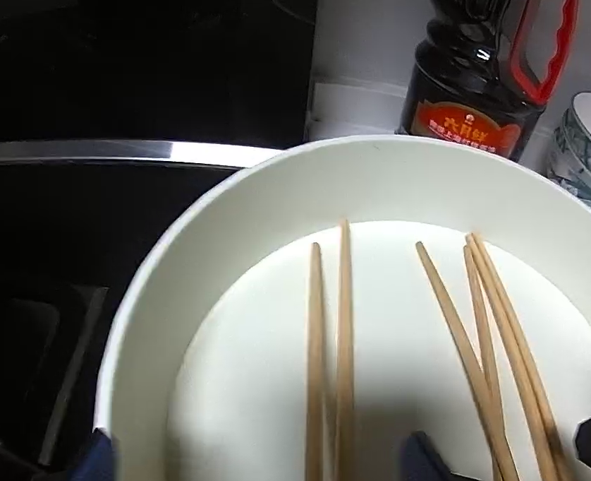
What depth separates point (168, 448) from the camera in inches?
6.38

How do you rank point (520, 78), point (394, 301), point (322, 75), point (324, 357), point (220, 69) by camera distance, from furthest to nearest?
1. point (322, 75)
2. point (220, 69)
3. point (520, 78)
4. point (394, 301)
5. point (324, 357)

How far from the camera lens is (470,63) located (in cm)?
24.6

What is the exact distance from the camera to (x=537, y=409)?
184 mm

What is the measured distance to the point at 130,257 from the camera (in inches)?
10.40

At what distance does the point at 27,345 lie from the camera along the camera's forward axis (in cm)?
20.9

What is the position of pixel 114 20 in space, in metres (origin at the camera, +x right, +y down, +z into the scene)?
(-0.120, -0.160, 0.257)

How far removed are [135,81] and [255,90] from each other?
0.296 ft

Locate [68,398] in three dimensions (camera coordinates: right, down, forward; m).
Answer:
(-0.119, 0.079, 0.192)

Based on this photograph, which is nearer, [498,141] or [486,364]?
[486,364]

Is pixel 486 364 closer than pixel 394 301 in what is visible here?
Yes

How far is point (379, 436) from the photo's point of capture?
0.574ft

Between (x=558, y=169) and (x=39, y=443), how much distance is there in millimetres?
409

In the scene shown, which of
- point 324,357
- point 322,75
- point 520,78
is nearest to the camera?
point 324,357

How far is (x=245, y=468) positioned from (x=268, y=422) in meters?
0.024

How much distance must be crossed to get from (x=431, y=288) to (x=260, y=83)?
17.9cm

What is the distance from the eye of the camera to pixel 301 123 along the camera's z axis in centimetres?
31.5

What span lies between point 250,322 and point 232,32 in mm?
191

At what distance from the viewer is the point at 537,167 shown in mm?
363

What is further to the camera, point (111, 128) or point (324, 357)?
point (111, 128)

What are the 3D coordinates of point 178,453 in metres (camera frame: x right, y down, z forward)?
(-0.049, 0.088, 0.161)

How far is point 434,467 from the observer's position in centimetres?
8.9
